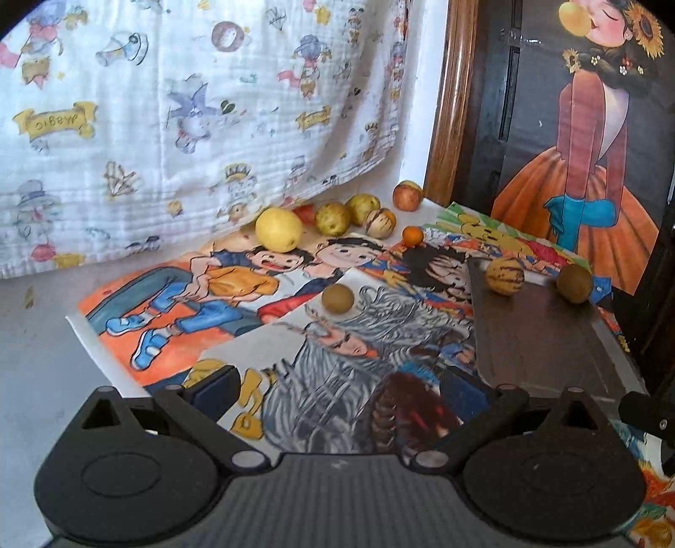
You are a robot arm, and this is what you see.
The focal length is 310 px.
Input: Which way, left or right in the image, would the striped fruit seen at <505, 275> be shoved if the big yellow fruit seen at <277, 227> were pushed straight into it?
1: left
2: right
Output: 2
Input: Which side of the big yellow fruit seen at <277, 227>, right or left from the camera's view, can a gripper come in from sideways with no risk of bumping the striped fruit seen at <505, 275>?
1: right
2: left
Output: 2
